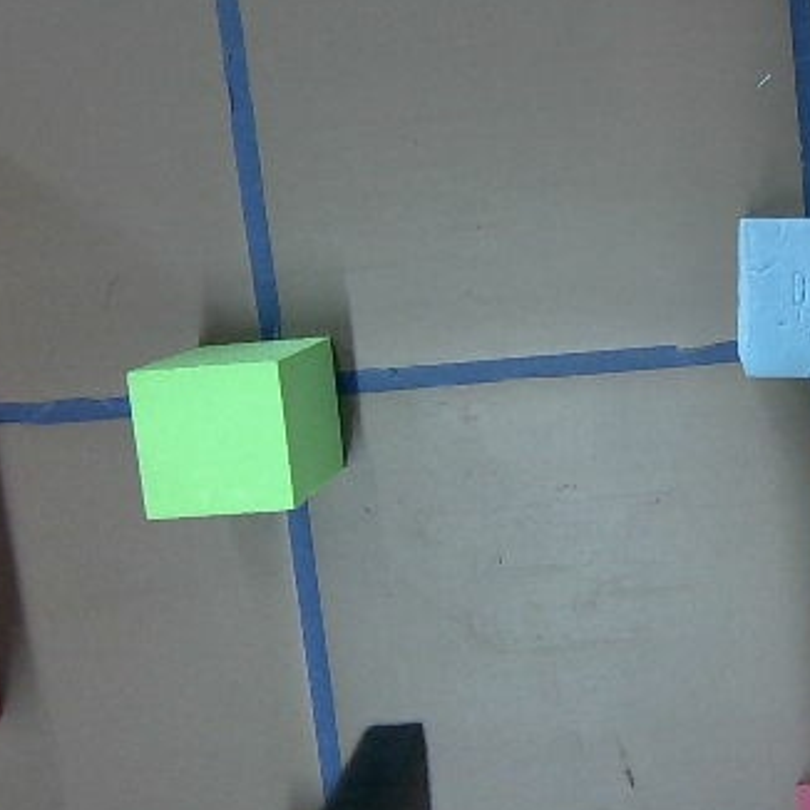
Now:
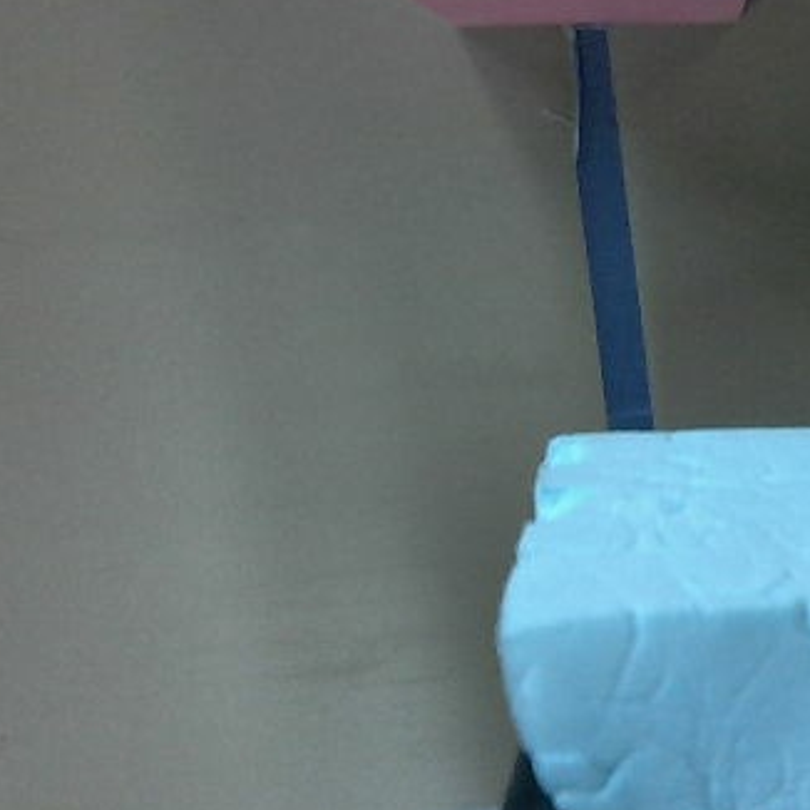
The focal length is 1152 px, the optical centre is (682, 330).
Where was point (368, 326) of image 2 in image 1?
[675, 12]
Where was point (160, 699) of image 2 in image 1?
[559, 208]
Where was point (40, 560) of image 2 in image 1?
[503, 133]
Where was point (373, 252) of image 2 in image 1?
out of view
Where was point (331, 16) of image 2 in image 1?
out of view
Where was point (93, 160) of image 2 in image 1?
out of view
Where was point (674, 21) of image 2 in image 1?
out of view
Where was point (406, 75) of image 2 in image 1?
out of view
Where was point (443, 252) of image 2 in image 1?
out of view
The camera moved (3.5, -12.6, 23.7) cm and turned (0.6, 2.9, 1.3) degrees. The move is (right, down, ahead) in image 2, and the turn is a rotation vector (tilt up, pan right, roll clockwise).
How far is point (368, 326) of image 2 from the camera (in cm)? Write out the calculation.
Same point in image 1: (675, 12)
Lens distortion: small
Without the rotation = (675, 12) rotated by (-0.6, -2.9, -1.3) degrees = (610, 25)
Parallax in y = 25 - 326 = -301 px
Pixels from centre = 25 - 330 = -305 px
Depth = (focal length * move down - pixels from centre * move ahead) / parallax = (1152 * (-12.6) - (-305) * 23.7) / (-301) = (-14515.2 - (-7228.5)) / (-301) = -7286.7 / (-301) = 24.2 cm
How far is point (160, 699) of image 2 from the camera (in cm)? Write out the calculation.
Same point in image 1: (559, 208)
Lens distortion: small
Without the rotation = (559, 208) rotated by (-0.6, -2.9, -1.3) degrees = (497, 223)
Parallax in y = 223 - 699 = -476 px
Pixels from centre = 223 - 330 = -107 px
Depth = (focal length * move down - pixels from centre * move ahead) / parallax = (1152 * (-12.6) - (-107) * 23.7) / (-476) = (-14515.2 - (-2535.9)) / (-476) = -11979.3 / (-476) = 25.2 cm
